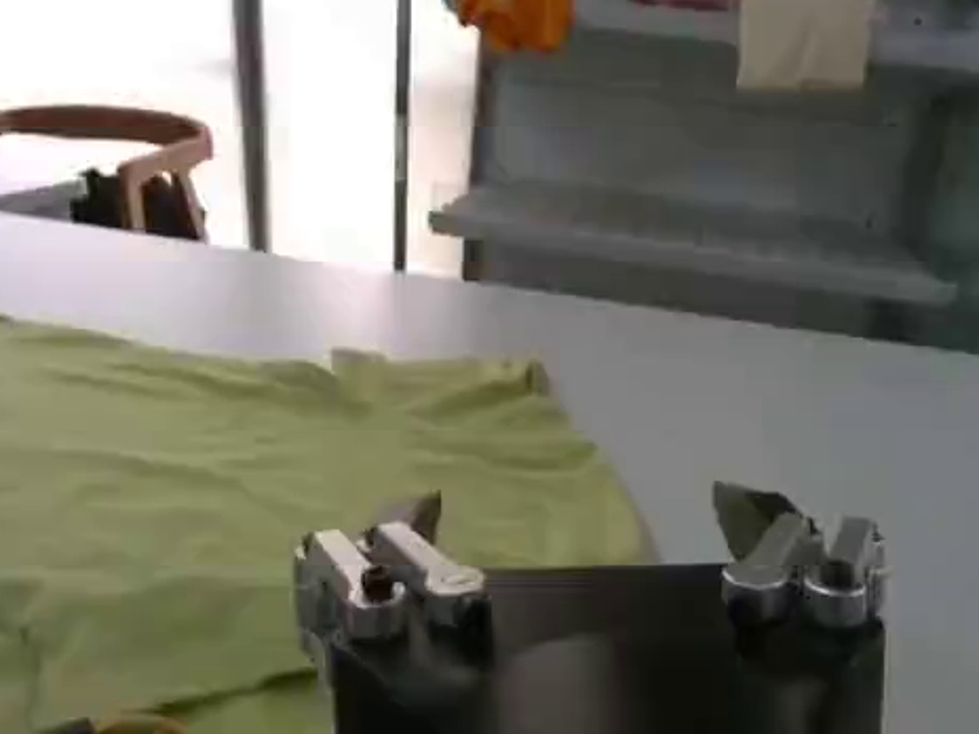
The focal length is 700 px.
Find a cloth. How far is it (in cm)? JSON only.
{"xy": [804, 17], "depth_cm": 104.6}
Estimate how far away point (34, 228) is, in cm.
71.5
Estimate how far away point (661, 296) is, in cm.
158.8
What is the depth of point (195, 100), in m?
1.906
